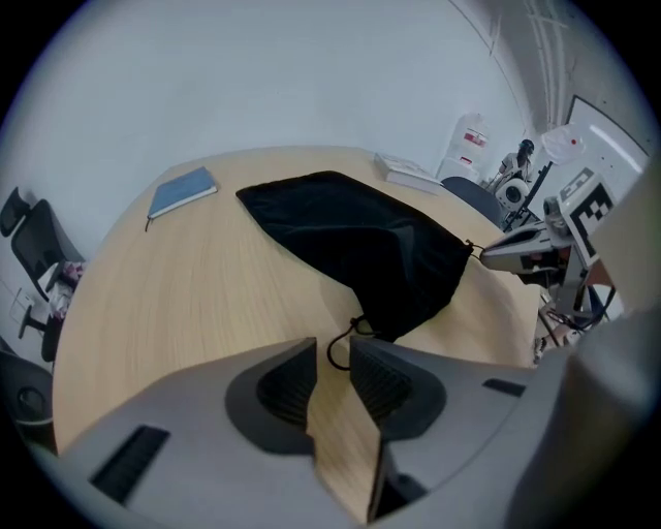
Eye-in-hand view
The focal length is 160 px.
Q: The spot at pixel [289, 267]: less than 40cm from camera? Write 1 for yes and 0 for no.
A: 1
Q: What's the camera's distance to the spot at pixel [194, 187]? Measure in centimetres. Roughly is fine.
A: 25cm from the camera.
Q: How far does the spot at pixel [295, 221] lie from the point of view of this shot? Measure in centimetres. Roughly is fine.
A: Looks like 20cm.
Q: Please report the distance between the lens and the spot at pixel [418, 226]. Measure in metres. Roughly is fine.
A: Depth: 0.23m.
